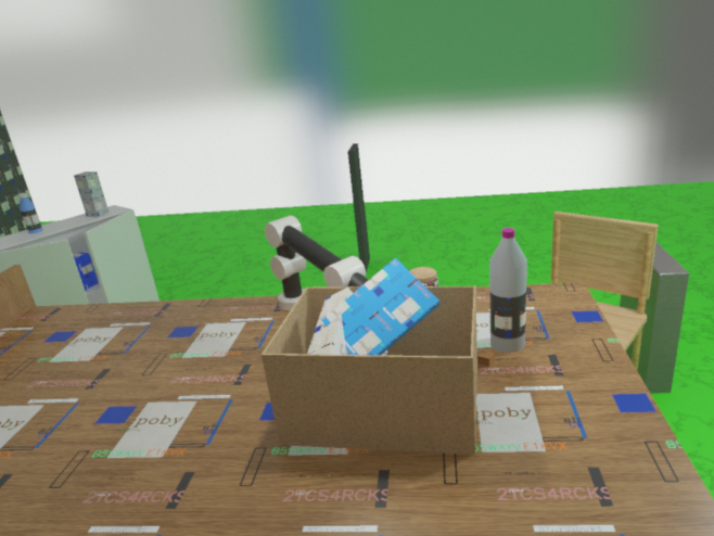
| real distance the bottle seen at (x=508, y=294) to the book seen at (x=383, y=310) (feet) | 1 |
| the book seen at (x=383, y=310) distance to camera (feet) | 4 |
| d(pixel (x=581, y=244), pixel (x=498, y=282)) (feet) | 4 |
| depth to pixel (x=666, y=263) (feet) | 8 |
